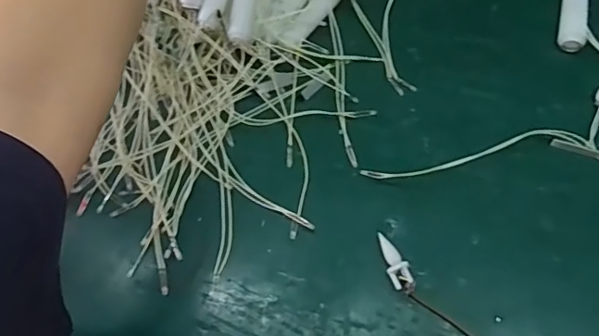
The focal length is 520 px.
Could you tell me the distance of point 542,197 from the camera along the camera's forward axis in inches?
15.10

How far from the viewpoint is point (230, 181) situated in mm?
394

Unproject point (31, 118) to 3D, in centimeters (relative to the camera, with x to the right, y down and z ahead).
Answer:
(-11.5, -2.1, 21.9)

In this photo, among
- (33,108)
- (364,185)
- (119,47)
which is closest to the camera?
(33,108)

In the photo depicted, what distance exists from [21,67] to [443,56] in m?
0.330

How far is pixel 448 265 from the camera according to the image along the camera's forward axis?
1.214 feet

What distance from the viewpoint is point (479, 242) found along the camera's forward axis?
0.374 m

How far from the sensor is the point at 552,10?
44.5 cm

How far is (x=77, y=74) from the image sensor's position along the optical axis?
0.782 ft

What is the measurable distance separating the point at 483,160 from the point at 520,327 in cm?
11.7

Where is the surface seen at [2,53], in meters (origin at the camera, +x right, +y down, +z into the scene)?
(-0.130, -0.050, 0.221)

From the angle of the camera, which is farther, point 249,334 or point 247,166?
point 247,166

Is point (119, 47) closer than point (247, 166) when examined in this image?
Yes

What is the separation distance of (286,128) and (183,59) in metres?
0.097

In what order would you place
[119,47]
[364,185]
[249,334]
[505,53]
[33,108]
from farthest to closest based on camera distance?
[505,53] → [364,185] → [249,334] → [119,47] → [33,108]

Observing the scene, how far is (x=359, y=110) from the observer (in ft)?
1.372

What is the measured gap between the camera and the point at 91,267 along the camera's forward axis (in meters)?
0.380

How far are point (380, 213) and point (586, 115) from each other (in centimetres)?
17.9

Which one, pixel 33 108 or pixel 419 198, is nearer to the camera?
pixel 33 108

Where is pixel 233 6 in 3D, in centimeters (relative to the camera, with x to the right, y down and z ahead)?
(-5.2, -12.8, 40.3)

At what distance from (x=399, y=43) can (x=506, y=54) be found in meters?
0.088

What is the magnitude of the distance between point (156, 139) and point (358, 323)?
201 millimetres

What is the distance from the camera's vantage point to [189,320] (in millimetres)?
361
